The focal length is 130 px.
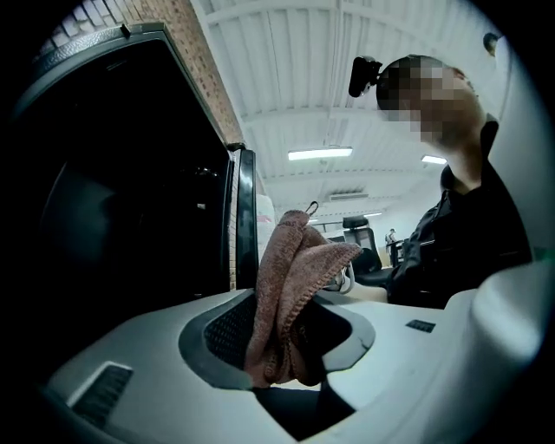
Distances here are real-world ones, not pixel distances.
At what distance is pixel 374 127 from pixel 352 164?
41.99 inches

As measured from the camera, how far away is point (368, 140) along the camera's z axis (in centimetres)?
206.6

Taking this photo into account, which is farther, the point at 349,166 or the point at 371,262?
the point at 349,166

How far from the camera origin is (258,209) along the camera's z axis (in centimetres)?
99.5

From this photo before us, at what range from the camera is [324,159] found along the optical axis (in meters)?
2.524

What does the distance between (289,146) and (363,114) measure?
55.45 inches

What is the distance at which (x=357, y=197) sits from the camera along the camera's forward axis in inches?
148.15

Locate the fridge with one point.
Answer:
(114, 199)

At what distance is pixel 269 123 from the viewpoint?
1.808m

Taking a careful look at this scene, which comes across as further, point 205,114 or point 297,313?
point 205,114

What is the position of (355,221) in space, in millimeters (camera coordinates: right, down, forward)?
(974, 20, 1510)

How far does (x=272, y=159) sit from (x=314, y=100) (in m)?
1.407

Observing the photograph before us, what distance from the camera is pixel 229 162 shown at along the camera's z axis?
0.327 metres

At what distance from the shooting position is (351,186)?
3527mm

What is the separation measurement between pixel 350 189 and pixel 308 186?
4.562ft

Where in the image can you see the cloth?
[290,277]

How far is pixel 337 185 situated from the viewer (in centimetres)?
343.4

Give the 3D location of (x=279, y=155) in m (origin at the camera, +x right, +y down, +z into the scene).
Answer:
(0.021, -1.318, 2.517)

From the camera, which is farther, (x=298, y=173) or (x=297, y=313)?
(x=298, y=173)
